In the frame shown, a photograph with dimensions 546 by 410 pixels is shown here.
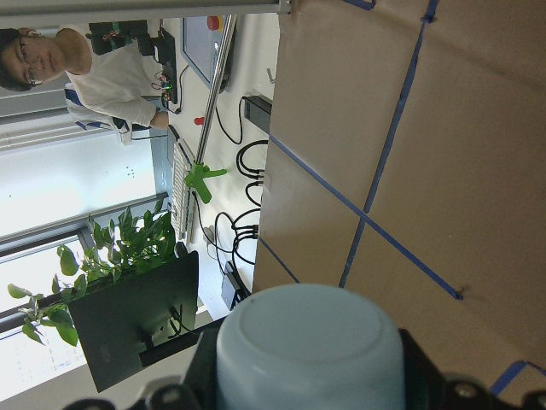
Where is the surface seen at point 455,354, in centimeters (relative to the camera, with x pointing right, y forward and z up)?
(21.9, 48.1, -18.1)

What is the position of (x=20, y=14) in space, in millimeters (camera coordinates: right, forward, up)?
(-240, 370, 180)

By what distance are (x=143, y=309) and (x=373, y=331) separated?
3.242 feet

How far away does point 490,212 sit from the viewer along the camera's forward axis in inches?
15.34

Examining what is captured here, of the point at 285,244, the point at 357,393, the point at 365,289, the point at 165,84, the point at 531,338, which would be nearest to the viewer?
the point at 357,393

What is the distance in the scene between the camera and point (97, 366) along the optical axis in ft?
3.420

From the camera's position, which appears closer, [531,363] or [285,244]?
[531,363]

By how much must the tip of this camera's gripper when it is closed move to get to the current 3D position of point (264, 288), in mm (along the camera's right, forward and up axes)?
(-36, 730, -129)

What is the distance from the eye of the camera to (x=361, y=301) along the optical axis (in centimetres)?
12.9

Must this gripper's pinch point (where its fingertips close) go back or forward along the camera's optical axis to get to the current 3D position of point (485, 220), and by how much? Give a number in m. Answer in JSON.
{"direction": "forward", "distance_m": 0.237}

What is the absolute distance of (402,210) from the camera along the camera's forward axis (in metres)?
0.484

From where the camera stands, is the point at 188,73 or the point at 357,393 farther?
the point at 188,73

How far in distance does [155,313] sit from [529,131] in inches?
37.53

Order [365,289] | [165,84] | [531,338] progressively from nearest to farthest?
[531,338]
[365,289]
[165,84]

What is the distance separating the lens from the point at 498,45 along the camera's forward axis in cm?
33.9

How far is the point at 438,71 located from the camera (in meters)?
0.393

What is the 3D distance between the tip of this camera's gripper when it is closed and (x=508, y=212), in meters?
0.304

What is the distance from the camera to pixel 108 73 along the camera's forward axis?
135.8cm

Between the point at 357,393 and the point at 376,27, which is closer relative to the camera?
the point at 357,393

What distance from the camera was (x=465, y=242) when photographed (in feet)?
1.389

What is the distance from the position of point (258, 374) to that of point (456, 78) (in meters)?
0.366

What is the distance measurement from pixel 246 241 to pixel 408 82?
66.3 centimetres

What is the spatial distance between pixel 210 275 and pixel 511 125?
117.8cm

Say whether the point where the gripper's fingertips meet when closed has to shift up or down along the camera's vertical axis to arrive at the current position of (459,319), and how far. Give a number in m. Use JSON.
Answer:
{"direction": "down", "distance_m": 0.075}

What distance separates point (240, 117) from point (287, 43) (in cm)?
34.1

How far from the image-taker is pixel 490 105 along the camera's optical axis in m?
0.359

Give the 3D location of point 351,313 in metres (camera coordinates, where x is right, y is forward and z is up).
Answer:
(0.024, 0.124, -0.034)
